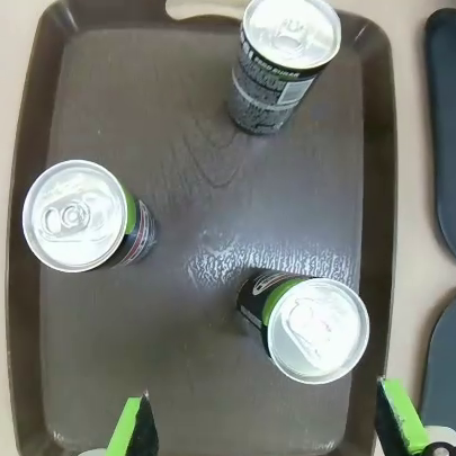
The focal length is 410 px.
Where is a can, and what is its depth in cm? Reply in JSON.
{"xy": [320, 328], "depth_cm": 19.2}
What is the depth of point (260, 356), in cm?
31.0
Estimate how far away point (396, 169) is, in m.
0.29
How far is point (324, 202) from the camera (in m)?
0.31
